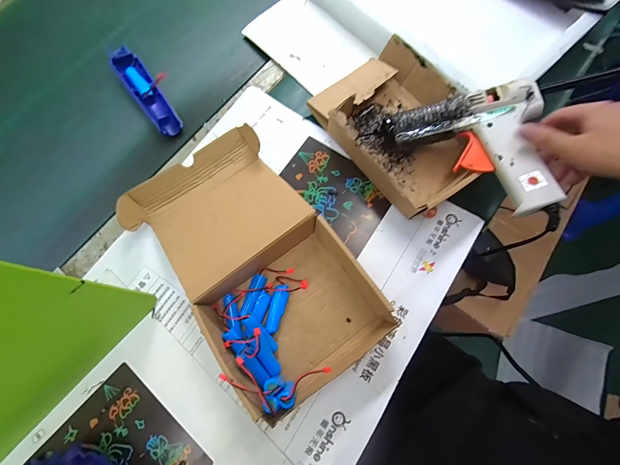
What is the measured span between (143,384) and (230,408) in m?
0.099

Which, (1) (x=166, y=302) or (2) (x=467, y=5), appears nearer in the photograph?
(1) (x=166, y=302)

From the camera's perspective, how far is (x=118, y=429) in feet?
1.042

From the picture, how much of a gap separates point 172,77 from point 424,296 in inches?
18.05

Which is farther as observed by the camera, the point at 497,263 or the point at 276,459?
the point at 497,263

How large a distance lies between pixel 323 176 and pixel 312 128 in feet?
0.243

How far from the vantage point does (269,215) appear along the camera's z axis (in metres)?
0.354

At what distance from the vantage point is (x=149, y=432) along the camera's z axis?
1.044ft

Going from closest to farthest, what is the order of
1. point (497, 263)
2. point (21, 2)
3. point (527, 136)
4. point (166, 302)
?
point (527, 136) → point (166, 302) → point (21, 2) → point (497, 263)

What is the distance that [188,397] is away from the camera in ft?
1.071

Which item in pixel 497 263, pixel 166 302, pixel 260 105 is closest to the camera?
pixel 166 302

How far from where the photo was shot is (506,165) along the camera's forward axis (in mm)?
324

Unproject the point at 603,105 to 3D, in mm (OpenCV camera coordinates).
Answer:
(275, -119, 283)

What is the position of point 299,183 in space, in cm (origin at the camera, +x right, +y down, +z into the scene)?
(-1.4, -6.5, 39.9)

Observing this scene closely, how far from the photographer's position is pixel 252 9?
19.06 inches

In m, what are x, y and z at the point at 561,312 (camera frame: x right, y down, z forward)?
(0.836, 0.267, 1.002)

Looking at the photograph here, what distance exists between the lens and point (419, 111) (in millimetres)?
370

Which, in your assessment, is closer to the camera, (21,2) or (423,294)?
(423,294)

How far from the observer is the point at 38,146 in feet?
1.359

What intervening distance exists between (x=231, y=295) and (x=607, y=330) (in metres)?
1.221

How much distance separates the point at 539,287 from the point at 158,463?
1.169 m

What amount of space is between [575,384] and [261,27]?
1294 millimetres

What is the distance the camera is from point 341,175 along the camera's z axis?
0.402 metres
